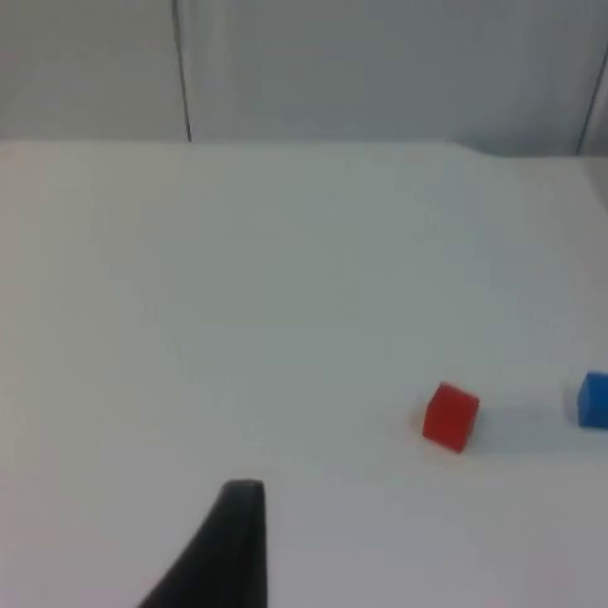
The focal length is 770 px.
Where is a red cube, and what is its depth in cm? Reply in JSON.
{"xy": [451, 417], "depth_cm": 51.4}
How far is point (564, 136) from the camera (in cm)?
79.7
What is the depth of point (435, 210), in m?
0.72
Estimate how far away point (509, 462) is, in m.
0.52
